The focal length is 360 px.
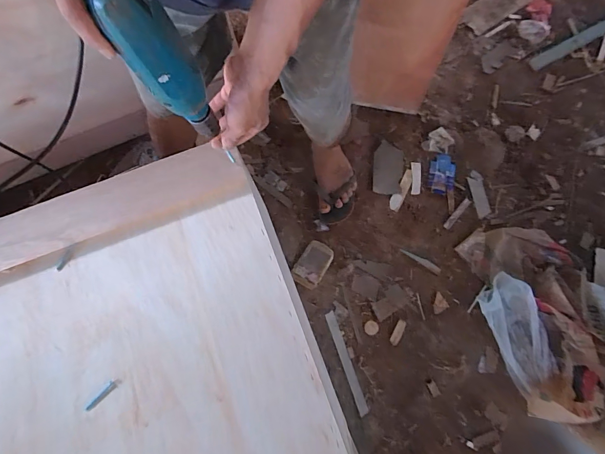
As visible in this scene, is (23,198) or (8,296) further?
(23,198)

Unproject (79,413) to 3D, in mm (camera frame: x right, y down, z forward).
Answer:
(-308, 259, 508)

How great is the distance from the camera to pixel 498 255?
0.97 m

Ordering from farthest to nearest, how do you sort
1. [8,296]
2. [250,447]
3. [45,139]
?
[45,139]
[8,296]
[250,447]

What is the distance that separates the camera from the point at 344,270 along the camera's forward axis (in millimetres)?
961

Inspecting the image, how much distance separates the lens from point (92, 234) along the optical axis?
56.6 centimetres

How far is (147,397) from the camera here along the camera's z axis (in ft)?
1.68

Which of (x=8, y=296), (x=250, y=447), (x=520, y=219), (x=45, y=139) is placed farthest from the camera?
(x=520, y=219)

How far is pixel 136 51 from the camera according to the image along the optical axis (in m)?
0.33

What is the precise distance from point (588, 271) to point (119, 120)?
4.313 ft

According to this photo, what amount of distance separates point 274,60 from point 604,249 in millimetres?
1049

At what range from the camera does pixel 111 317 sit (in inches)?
21.36

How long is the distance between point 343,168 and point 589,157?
2.402 ft

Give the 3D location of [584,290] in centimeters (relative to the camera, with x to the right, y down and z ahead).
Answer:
(74.3, 16.8, 93.2)

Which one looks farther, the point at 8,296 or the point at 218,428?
the point at 8,296

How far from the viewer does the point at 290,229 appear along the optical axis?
100.5 cm

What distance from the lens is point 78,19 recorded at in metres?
0.31

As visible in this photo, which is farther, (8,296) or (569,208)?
(569,208)

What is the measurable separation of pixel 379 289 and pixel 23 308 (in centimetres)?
75.3

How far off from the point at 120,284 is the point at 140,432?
0.21m

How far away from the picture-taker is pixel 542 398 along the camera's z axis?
34.02 inches

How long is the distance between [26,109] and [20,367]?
0.58 meters

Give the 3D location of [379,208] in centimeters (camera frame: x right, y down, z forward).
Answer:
(21.9, -5.3, 101.2)
